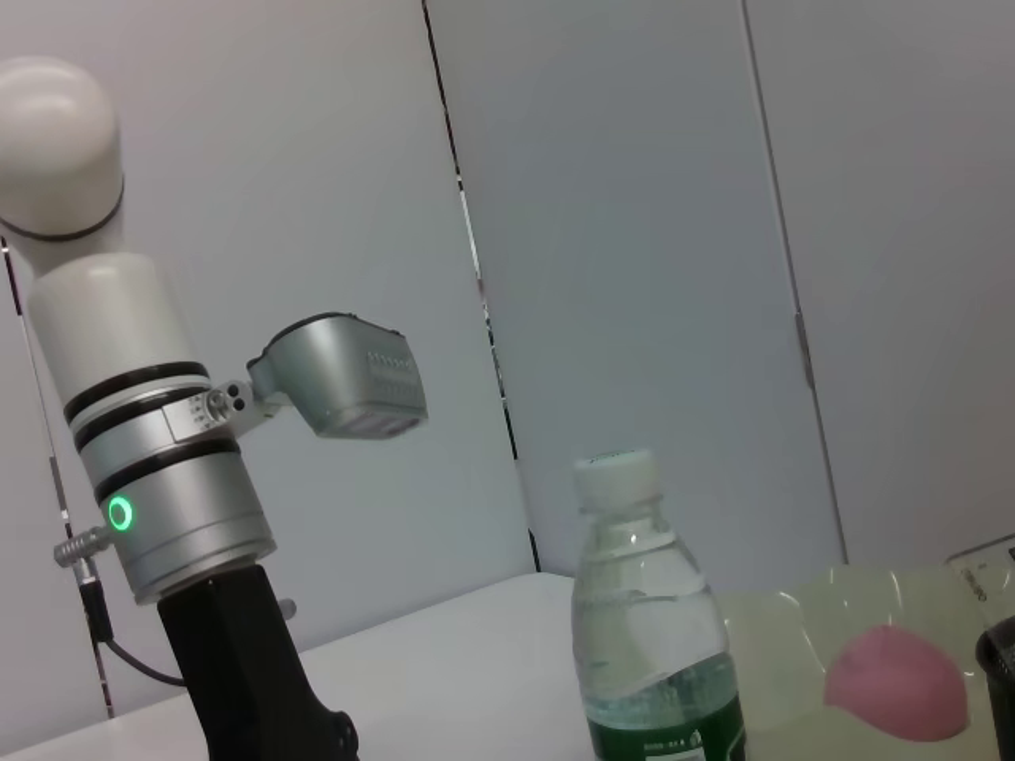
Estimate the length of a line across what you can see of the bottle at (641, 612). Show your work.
Real size ~ 5.3 cm
Opposite edges: (573, 624), (713, 600)
Apparent size = sqrt((713 - 573)**2 + (624 - 600)**2) = 142 px
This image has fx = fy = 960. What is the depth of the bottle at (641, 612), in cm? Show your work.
Depth = focal length * real size / apparent size = 960 * 5.3 / 142 = 35.8 cm
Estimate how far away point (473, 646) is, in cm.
76.0
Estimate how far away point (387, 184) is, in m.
0.910
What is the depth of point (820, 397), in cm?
60.4
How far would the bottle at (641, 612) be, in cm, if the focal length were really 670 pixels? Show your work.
Depth = focal length * real size / apparent size = 670 * 5.3 / 142 = 25.0 cm
